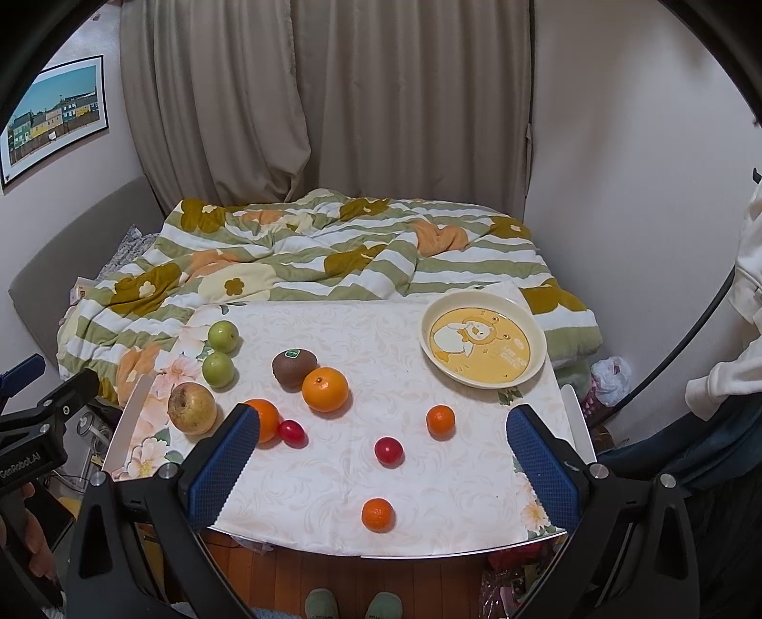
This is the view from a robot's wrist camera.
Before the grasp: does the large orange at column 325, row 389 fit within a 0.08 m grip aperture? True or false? true
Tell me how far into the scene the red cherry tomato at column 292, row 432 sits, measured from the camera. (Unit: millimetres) 322 mm
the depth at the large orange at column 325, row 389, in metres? 0.342 m
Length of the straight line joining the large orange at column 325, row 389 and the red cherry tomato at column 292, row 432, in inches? 2.6 in
